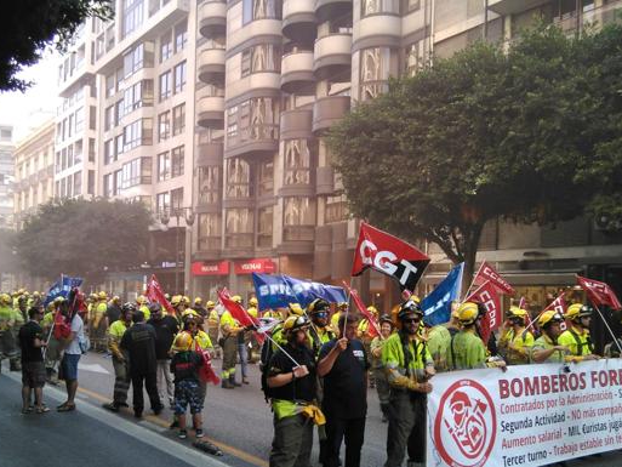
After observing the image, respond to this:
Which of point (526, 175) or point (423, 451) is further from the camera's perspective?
point (526, 175)

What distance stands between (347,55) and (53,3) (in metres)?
26.5

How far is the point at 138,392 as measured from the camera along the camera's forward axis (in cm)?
1087

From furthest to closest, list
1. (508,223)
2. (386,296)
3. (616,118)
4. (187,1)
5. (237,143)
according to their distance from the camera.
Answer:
(187,1) → (237,143) → (386,296) → (508,223) → (616,118)

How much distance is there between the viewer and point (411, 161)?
69.8 ft

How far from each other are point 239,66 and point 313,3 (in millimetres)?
7006

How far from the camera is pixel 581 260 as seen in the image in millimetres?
23285

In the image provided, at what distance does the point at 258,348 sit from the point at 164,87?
35.7m

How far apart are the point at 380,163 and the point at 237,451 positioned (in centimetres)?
1472

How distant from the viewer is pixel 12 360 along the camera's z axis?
16445 millimetres

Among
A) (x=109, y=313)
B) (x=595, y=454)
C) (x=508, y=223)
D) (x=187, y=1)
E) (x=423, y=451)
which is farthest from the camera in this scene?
(x=187, y=1)

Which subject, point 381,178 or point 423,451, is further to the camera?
point 381,178

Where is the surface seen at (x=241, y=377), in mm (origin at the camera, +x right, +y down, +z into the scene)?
(-1563, 3262, 16169)

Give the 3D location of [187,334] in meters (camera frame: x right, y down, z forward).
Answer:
(-1.65, 1.34, 9.50)

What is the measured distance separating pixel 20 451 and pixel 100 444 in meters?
0.94

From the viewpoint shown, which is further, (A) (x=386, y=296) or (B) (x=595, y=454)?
(A) (x=386, y=296)

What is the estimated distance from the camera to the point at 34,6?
7.17 meters

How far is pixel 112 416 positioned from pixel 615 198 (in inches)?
523

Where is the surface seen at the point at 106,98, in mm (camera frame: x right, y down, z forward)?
(-18477, -12135, 64332)

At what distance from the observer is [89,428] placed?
994 cm

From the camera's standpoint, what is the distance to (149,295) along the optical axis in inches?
674

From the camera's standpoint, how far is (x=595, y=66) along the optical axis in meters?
17.9

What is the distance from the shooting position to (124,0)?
197 ft
